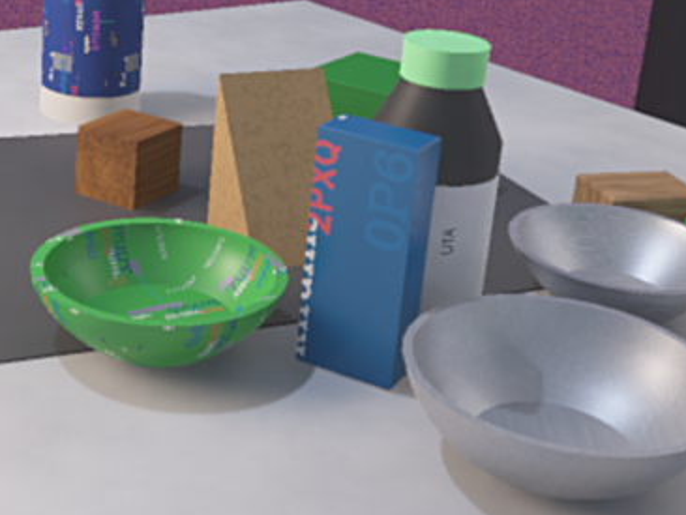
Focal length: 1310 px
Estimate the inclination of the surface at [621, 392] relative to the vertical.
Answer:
about 45°
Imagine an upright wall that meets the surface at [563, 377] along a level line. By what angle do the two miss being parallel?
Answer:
about 46°
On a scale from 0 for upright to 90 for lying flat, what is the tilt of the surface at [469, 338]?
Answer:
about 29°
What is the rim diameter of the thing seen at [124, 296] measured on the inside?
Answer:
about 0.081 meters
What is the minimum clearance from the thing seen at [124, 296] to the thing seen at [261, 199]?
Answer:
about 0.032 meters
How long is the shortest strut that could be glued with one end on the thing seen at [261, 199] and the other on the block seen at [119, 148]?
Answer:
about 0.037 meters
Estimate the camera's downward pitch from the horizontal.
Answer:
about 23°
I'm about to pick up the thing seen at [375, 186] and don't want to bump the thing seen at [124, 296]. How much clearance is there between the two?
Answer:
about 0.006 meters
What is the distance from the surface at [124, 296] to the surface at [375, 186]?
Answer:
about 0.111 meters
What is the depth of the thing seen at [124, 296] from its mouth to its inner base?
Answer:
about 0.020 meters
